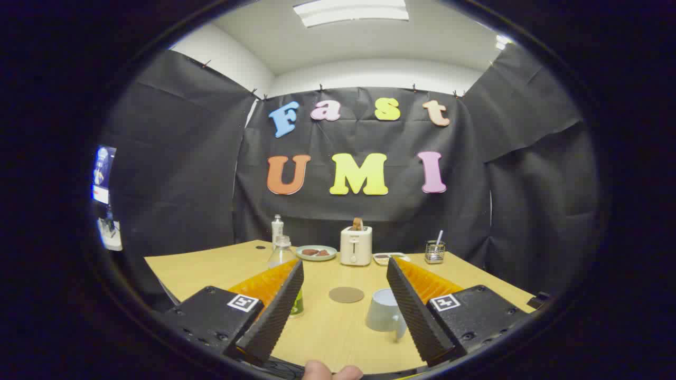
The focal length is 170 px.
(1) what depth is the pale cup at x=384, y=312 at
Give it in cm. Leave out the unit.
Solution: 20.7
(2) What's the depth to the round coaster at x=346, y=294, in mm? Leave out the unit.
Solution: 381
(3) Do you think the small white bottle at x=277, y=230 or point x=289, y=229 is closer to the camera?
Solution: small white bottle at x=277, y=230
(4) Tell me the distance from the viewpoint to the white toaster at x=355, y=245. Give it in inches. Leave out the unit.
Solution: 25.9
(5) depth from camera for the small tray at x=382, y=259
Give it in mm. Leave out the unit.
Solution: 688
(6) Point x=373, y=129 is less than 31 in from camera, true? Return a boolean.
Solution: false
